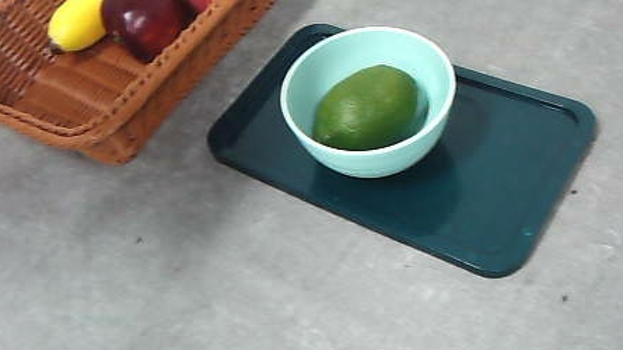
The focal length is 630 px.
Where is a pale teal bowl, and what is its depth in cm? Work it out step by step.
Position in the image: (350, 51)
Edge pixels: (287, 73), (444, 125)
Apparent span = √((444 - 287)² + (125 - 73)²) = 165 px
True span ≈ 11.6 cm
Depth = focal length · true span / apparent span = 630 · 11.6 / 165 = 44.3 cm
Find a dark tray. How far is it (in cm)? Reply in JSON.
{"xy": [475, 205], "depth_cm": 43.9}
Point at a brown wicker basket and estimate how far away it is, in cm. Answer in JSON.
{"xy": [116, 104], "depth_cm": 44.6}
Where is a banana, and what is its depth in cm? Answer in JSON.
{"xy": [76, 23], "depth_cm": 51.9}
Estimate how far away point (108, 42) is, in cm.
55.5
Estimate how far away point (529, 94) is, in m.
0.479
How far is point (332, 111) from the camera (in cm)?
43.2
